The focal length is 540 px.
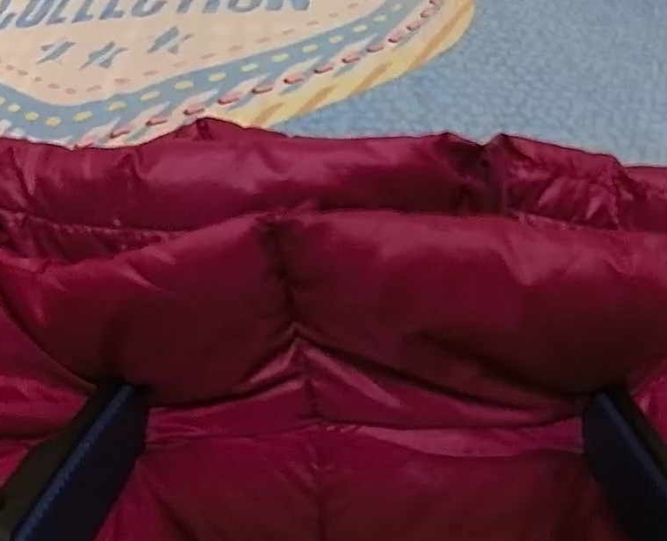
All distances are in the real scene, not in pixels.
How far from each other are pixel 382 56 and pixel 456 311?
138 millimetres

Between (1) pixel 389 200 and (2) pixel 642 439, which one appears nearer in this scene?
(2) pixel 642 439

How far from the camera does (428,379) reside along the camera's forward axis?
4.20 inches

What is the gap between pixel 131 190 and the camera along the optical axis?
4.25 inches

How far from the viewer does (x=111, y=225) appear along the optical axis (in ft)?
0.36

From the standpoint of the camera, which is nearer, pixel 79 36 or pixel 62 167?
pixel 62 167

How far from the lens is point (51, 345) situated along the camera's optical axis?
4.00 inches

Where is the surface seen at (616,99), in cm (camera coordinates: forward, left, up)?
(19.5, -11.9, 7.1)

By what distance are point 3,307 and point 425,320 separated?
0.286ft

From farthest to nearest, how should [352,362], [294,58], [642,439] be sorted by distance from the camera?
[294,58] → [352,362] → [642,439]

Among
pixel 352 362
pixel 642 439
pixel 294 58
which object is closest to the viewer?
pixel 642 439

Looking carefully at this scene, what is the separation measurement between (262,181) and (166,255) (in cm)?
2.6

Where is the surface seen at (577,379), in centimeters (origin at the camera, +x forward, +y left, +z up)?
(10.3, -5.1, -2.4)

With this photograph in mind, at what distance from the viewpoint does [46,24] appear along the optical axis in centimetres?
20.7

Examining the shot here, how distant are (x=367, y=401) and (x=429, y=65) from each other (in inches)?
5.63

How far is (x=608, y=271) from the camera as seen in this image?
0.304 ft

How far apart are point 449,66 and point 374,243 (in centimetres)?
13.4

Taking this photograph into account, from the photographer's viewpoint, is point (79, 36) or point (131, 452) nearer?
point (131, 452)

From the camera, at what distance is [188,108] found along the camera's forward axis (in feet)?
0.58

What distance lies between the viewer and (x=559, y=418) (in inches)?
4.38

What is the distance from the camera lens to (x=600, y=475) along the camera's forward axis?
0.320 feet

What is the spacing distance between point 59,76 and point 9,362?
133 millimetres

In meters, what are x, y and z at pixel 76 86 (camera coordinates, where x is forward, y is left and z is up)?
(0.181, 0.101, 0.069)
